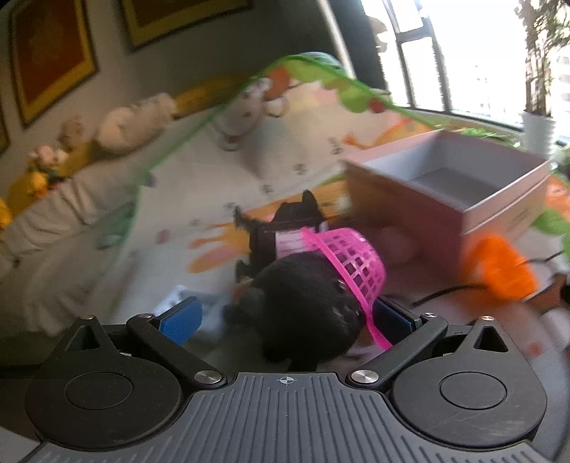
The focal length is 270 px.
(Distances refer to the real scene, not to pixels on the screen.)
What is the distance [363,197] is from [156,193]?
0.684 meters

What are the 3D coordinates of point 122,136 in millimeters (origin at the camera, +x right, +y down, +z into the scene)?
(-810, -493, 1077)

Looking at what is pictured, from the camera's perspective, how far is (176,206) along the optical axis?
0.751 metres

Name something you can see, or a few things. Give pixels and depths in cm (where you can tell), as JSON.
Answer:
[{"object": "white open box", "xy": [474, 214], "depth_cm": 17.0}, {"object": "black cable", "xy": [452, 290]}, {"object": "black plush toy", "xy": [303, 306]}, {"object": "pink mesh scoop", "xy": [351, 264]}]

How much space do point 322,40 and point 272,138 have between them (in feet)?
2.958

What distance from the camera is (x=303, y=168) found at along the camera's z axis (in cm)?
67.3

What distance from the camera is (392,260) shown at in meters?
0.241

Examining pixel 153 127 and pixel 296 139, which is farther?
pixel 153 127

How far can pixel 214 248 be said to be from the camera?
1.155 ft

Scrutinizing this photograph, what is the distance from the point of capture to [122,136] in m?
1.077

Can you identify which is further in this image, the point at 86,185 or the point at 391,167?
the point at 86,185

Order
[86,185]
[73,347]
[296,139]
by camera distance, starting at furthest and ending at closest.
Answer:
1. [86,185]
2. [296,139]
3. [73,347]

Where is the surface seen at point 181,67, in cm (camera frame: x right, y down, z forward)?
(-56.2, -90.8, 115.0)

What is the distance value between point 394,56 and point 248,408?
65.41 inches

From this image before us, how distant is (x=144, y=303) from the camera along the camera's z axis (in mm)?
286

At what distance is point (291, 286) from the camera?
143 mm

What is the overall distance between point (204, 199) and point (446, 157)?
2.036 feet

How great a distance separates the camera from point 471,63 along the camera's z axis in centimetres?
181.3
